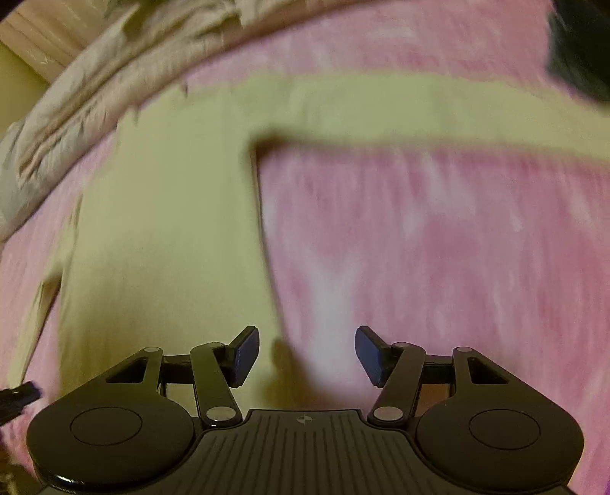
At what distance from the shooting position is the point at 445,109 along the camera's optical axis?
19.5 centimetres

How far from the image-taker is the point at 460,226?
0.159 meters

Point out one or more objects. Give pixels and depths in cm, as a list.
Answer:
- garment (164,229): 26.6 cm

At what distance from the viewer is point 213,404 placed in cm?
6.0

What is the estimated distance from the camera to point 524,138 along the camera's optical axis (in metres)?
0.158

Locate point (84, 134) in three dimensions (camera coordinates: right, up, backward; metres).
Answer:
(-0.480, 0.282, -0.451)

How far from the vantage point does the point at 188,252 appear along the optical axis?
0.235 m

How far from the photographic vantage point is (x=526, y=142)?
0.156 metres

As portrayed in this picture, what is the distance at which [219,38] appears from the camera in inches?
14.09

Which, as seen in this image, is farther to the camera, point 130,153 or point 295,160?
point 130,153

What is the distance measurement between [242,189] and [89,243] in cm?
28.6

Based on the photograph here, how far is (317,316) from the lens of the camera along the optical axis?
17.4cm

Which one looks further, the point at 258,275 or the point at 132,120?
the point at 132,120

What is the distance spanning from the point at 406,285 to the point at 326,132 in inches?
6.00

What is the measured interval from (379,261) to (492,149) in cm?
13.1

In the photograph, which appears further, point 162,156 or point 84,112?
point 84,112

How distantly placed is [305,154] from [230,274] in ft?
0.384

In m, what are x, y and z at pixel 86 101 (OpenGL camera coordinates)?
(-0.460, 0.346, -0.410)
